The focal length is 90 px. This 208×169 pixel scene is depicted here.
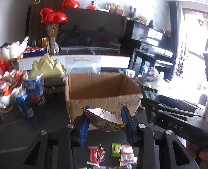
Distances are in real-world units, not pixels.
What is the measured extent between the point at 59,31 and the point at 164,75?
2512 millimetres

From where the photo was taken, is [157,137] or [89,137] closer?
[157,137]

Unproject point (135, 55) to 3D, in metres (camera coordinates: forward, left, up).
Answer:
(2.062, -0.733, 0.678)

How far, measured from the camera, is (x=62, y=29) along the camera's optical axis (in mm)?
1245

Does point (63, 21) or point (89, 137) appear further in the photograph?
point (63, 21)

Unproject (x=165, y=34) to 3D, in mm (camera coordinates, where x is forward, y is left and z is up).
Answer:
(1737, -1546, 1276)

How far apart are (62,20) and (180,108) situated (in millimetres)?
1486

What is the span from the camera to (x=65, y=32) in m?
1.298

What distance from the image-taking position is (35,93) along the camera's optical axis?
0.310 meters

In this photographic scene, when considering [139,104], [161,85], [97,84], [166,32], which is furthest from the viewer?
[166,32]

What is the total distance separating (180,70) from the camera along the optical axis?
269.6 centimetres

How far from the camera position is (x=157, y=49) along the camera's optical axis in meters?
1.545

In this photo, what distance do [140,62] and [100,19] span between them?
4.367 ft

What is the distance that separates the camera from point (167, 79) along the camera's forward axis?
1.967 metres

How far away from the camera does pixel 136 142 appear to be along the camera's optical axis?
0.061 meters

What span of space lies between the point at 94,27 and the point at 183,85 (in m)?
2.808

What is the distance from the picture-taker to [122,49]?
179.1cm
